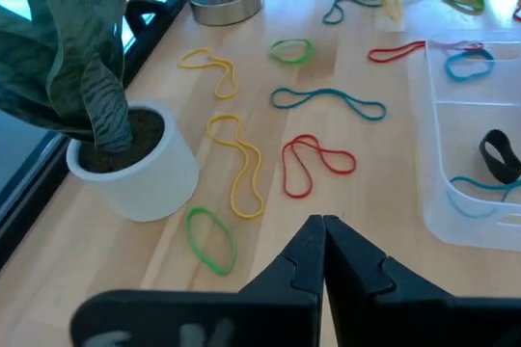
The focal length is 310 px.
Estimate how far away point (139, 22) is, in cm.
52.4
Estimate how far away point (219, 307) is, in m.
0.04
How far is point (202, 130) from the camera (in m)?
0.37
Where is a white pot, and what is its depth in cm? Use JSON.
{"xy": [146, 189], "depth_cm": 27.1}
